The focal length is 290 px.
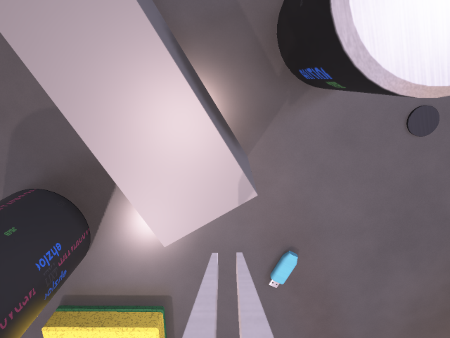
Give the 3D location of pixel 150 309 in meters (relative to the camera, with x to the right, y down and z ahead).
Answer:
(-0.064, 0.121, 0.251)

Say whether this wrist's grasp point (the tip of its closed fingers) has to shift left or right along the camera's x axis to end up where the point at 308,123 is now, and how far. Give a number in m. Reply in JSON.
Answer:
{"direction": "right", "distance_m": 0.059}

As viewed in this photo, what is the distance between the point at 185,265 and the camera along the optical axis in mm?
244

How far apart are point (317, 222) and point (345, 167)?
0.158 ft

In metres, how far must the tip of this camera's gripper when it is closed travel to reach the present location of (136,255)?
0.146

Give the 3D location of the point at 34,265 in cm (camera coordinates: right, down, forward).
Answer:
(-11.0, 5.6, 16.8)

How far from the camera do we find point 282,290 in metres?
0.251

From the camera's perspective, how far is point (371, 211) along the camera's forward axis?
9.01 inches

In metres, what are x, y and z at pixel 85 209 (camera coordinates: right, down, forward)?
(-0.109, 0.032, 0.230)

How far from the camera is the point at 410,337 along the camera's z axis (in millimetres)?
265

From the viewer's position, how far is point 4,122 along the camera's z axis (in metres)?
0.210

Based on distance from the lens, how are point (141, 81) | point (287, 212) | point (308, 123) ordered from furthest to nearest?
point (287, 212), point (308, 123), point (141, 81)

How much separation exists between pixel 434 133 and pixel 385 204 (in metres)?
0.062

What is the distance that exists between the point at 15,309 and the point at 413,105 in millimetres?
272

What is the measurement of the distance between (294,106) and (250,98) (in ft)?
0.102

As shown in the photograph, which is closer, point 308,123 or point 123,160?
point 123,160

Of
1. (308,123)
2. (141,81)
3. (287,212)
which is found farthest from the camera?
(287,212)

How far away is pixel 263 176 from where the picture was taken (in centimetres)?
22.1

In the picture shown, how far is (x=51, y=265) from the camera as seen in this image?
0.591 feet

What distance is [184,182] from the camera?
0.468 ft

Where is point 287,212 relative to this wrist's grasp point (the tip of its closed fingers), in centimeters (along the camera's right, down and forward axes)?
(4.8, -0.5, 10.9)

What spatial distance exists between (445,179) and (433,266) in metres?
0.077

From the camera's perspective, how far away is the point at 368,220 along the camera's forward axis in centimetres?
23.1

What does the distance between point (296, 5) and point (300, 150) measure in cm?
10.3

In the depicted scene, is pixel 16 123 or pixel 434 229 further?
pixel 434 229

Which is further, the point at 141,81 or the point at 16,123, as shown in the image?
the point at 16,123

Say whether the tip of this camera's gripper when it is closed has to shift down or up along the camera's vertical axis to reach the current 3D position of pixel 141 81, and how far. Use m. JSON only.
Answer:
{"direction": "up", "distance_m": 0.077}
